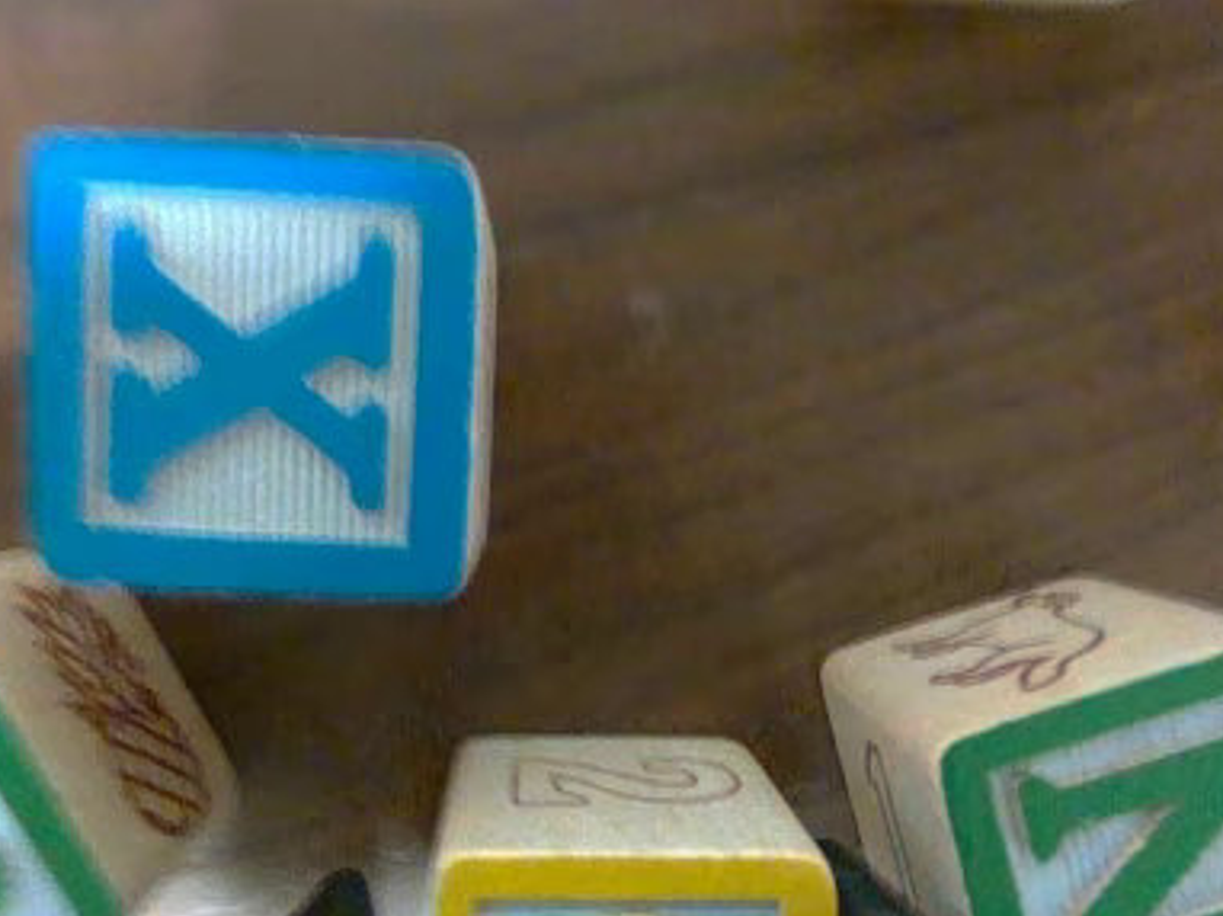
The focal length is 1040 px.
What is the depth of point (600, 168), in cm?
9.9
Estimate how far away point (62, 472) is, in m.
0.070
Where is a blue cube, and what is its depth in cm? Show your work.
Pixel: (260, 267)
Opposite edges: (31, 360), (489, 372)
Apparent size = sqrt((489 - 31)^2 + (372 - 360)^2) = 458 px
True size ≈ 3.1 cm
Distance = focal length * true size / apparent size = 1040 * 3.1 / 458 = 7.0 cm
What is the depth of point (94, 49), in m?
0.096
